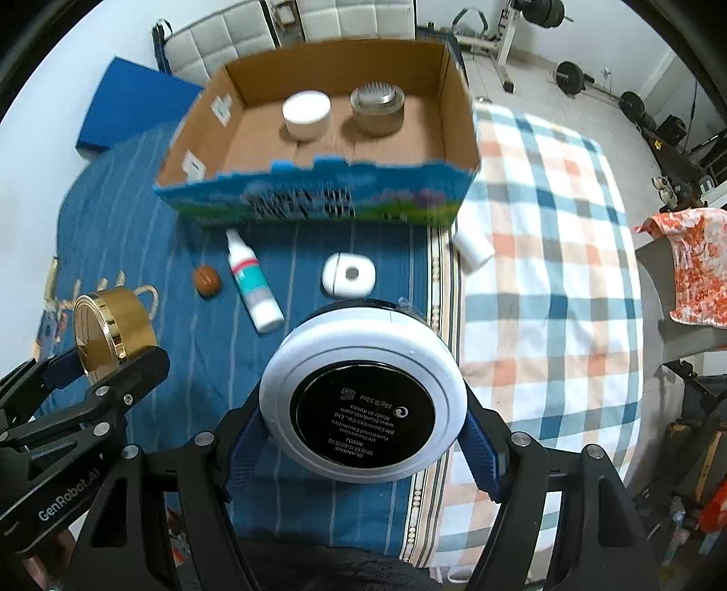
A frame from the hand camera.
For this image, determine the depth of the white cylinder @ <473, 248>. Its depth is about 276 mm.
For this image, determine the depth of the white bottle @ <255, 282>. Its depth is about 286 mm.
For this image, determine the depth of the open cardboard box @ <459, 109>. Its depth is about 235 mm.
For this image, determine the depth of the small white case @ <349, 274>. Its depth is about 284 mm.
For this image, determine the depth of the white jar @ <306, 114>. Its depth is about 299 mm.
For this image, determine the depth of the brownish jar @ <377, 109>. Its depth is about 279 mm.
